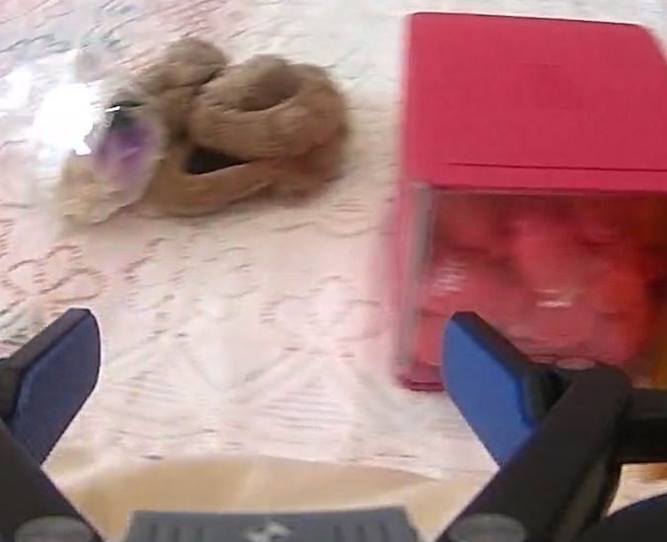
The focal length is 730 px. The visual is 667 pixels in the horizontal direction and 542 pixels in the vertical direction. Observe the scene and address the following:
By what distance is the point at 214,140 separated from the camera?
0.380 m

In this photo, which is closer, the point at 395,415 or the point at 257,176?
the point at 395,415

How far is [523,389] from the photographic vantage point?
0.107 metres

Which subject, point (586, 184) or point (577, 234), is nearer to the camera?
point (586, 184)

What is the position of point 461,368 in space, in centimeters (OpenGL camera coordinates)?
(2.3, -1.8, -13.2)

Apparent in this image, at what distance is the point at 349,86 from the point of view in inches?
18.42

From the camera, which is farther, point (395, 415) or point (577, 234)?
point (395, 415)

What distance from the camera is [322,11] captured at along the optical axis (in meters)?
0.537

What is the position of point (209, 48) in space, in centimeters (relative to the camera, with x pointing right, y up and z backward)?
(-7.3, 13.0, -41.7)

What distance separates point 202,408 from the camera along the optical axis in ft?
1.003

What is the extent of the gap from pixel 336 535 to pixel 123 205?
1.105 ft

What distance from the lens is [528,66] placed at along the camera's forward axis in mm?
275

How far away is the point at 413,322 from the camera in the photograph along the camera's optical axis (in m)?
0.292

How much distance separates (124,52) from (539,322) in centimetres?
35.9

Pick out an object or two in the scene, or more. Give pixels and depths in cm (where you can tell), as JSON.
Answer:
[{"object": "bag", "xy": [99, 155], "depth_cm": 34.5}, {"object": "cream blanket", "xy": [286, 480]}, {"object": "plush", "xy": [251, 125], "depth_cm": 37.0}]

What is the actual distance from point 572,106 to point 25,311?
0.852 ft

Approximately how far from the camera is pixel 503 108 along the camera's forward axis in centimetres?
25.6

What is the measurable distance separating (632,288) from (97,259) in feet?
0.824
